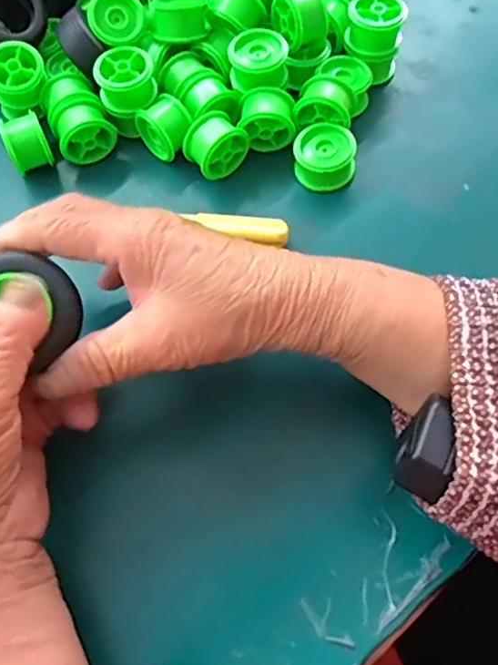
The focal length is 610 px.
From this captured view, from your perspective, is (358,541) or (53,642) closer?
(53,642)

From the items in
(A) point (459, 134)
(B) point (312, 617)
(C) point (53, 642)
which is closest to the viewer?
(C) point (53, 642)

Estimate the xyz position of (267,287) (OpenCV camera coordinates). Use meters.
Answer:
(0.007, -0.017, 0.231)

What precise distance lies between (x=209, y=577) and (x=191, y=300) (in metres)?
0.125

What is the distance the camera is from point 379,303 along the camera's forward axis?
237mm

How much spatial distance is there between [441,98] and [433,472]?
0.252 m

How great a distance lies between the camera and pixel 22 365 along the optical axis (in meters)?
0.220

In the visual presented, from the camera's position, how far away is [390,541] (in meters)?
0.267

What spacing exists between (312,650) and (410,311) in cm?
13.9

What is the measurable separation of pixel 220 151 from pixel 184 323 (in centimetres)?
14.4

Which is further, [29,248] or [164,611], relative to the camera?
[164,611]

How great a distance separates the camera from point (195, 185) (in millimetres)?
360

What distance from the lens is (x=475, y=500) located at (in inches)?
8.36

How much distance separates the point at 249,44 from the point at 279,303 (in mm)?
185

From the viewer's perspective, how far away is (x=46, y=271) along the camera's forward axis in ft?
0.782

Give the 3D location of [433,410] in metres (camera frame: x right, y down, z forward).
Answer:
(0.066, 0.028, 0.225)

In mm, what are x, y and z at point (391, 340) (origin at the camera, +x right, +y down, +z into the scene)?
(55, 3, 239)

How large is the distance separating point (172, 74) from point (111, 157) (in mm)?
62

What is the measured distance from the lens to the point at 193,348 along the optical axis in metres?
0.230

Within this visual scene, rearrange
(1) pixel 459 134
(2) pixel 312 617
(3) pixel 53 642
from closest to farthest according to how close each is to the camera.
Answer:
(3) pixel 53 642, (2) pixel 312 617, (1) pixel 459 134

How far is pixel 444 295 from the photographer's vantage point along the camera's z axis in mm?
244

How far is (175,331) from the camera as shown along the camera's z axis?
228 mm

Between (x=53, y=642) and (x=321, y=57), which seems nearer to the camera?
(x=53, y=642)
